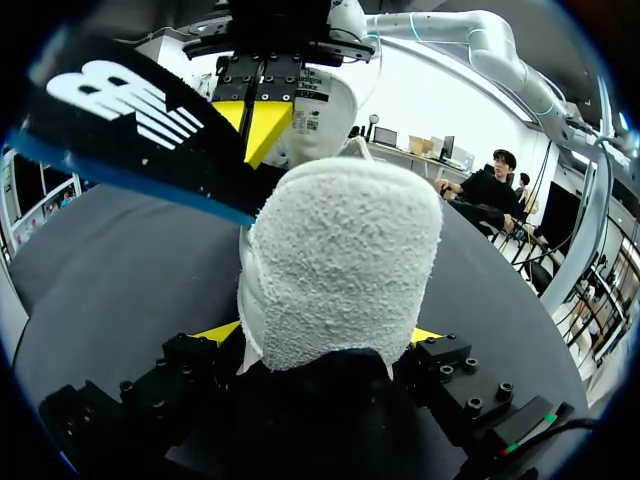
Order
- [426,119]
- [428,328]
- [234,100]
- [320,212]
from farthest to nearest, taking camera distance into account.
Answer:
[426,119] → [428,328] → [234,100] → [320,212]

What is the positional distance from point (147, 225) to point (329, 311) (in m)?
0.268

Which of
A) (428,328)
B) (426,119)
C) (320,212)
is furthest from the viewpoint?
(426,119)

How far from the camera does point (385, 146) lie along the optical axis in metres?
2.508

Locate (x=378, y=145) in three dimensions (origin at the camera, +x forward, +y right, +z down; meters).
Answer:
(2.467, 0.789, -1.300)

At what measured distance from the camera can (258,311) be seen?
0.216 ft

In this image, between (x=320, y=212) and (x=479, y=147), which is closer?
(x=320, y=212)

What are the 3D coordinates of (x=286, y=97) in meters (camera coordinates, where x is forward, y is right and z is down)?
(0.090, -0.016, -0.077)

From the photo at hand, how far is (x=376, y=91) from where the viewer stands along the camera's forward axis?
94.80 inches

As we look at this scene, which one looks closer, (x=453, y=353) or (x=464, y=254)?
(x=453, y=353)

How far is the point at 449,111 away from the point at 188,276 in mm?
3970

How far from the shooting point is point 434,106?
2.469 meters

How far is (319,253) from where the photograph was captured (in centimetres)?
5.4

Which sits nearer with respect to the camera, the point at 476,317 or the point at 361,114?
the point at 476,317

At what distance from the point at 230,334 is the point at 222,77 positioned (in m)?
0.142

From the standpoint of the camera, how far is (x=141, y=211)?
0.752ft

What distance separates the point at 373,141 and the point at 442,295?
297.4cm

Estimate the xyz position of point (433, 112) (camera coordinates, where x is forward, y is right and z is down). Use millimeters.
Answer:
(2525, 1852, -2127)

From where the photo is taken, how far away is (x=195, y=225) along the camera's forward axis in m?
0.221

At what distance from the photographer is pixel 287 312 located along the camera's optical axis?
6.1 centimetres

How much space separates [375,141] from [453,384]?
311.1 centimetres

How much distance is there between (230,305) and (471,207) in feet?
4.282

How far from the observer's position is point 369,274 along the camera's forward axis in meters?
0.055
